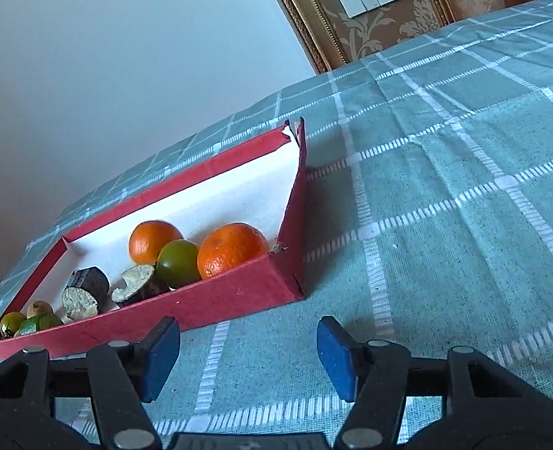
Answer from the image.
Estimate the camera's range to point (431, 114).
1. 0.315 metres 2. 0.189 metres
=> 1
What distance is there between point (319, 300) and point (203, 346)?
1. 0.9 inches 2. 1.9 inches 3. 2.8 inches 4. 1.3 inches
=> 3
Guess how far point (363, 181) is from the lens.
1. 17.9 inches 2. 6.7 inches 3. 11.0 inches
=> 3
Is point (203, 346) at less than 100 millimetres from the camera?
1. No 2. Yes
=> 1
